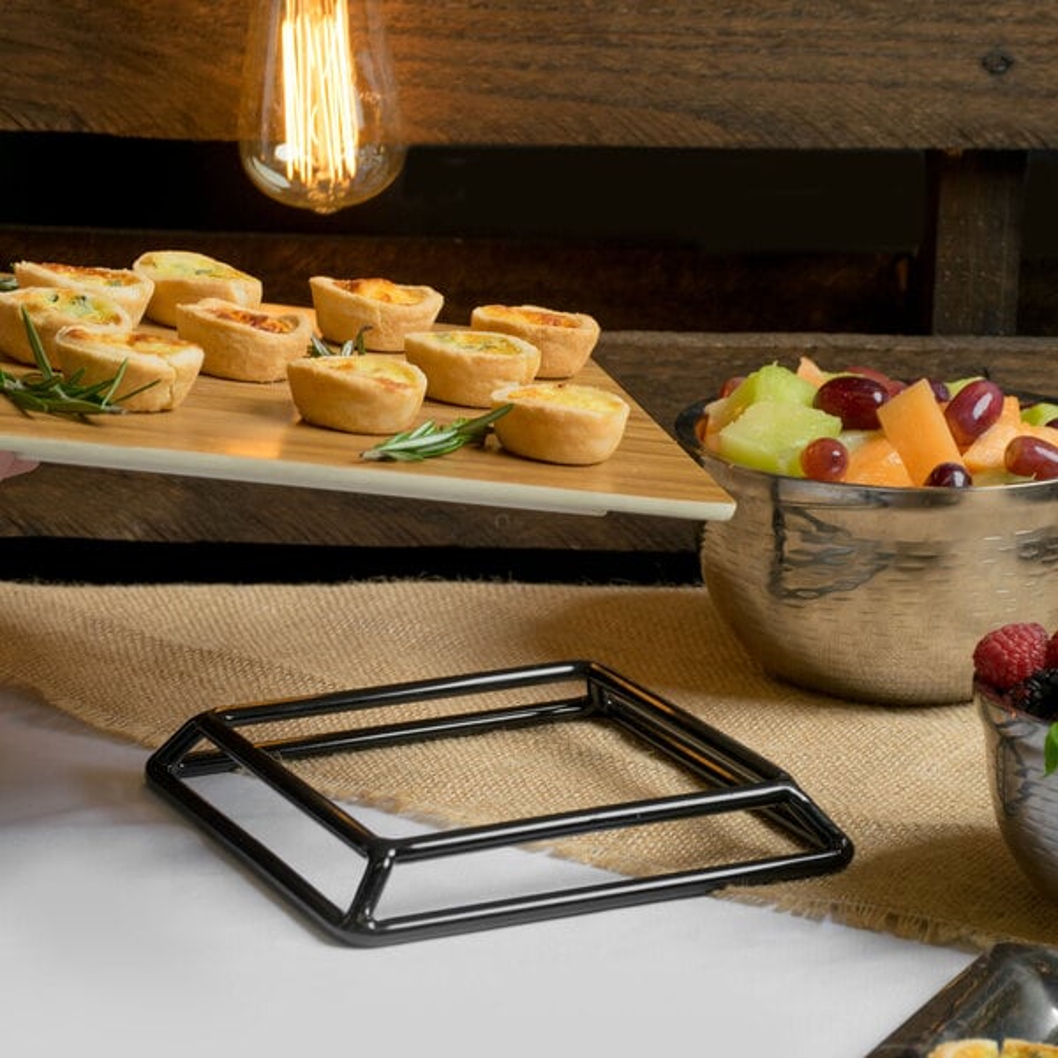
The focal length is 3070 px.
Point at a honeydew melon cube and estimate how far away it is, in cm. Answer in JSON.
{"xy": [774, 436], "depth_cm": 107.2}
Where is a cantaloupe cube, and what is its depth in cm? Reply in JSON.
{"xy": [919, 431], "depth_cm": 105.9}
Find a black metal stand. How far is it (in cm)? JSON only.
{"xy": [385, 857], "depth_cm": 91.6}
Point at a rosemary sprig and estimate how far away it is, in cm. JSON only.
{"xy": [436, 438], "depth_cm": 92.8}
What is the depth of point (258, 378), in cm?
101.7
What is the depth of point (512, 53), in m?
1.273
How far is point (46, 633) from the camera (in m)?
1.133
